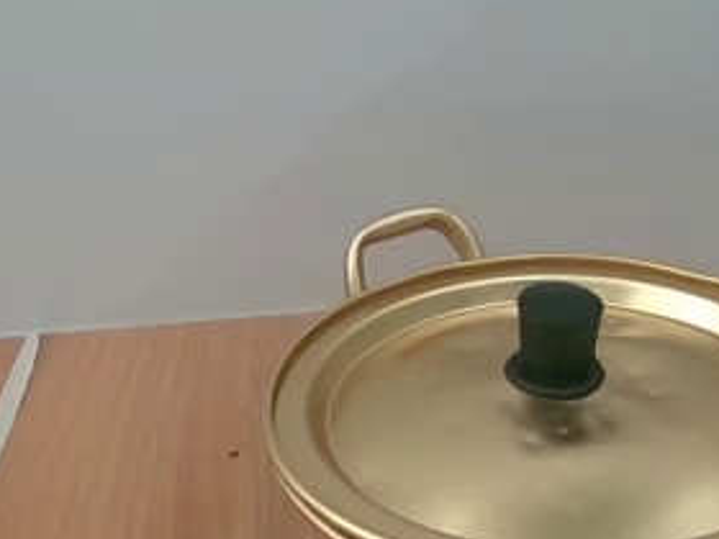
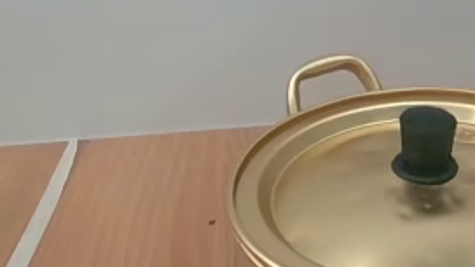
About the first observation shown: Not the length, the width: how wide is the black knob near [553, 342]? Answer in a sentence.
Edge to edge, the black knob near [553, 342] spans 2.1 cm.
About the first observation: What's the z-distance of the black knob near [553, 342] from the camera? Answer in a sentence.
The black knob near [553, 342] lies at roughly 27.0 cm from the camera.
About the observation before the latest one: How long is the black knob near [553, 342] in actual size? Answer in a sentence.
Based on the photo, the length of the black knob near [553, 342] is estimated at 3.1 cm.
